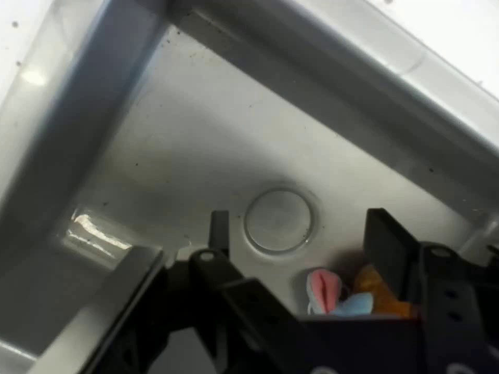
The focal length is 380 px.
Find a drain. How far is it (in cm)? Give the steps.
Location: (278, 217)
Edge pixels: (245, 222), (312, 222)
Span in pixels = 312 - 245 = 67 px
Physical span ≈ 3.9 cm
Depth = focal length * physical span / span in pixels = 380 * 3.9 / 67 = 22.1 cm
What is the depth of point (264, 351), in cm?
7.7
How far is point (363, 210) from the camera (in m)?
0.219
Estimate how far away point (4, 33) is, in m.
0.177
